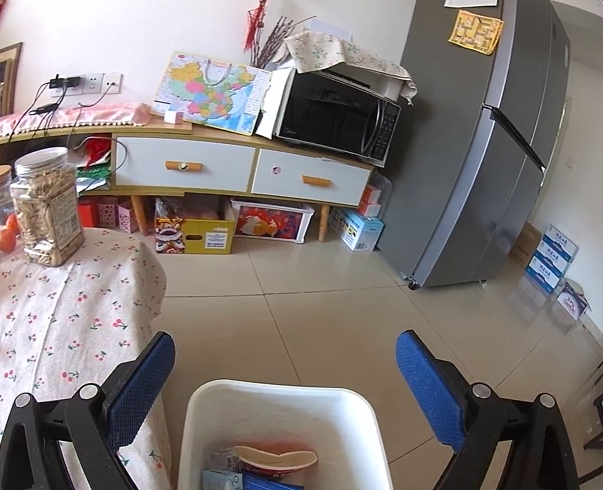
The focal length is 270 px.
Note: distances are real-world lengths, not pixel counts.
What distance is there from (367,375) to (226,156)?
0.782 m

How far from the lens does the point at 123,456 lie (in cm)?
13.0

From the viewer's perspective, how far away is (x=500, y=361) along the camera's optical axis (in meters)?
0.804

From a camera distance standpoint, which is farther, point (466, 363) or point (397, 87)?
point (397, 87)

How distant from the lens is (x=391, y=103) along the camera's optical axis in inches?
34.53

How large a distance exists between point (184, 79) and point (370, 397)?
120.2cm

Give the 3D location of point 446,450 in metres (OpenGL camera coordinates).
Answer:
(0.378, -0.506, -0.467)

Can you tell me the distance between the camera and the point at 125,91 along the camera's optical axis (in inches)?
30.59

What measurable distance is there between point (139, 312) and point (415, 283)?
1051mm

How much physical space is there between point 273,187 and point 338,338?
0.560 m

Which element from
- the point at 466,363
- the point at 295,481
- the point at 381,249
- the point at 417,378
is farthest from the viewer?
the point at 381,249

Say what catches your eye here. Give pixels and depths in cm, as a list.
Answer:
- low sideboard (243,169): 88.5 cm
- white bin (287,453): 34.9 cm
- grey fridge (477,147): 78.4 cm
- microwave (338,118): 86.5 cm

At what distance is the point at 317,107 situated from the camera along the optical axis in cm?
81.5

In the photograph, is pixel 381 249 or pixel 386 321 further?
pixel 381 249

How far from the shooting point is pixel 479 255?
113.2 centimetres

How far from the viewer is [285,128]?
2.678ft

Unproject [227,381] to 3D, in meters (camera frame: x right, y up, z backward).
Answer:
(-0.083, -0.154, -0.274)

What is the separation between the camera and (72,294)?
9.33 inches
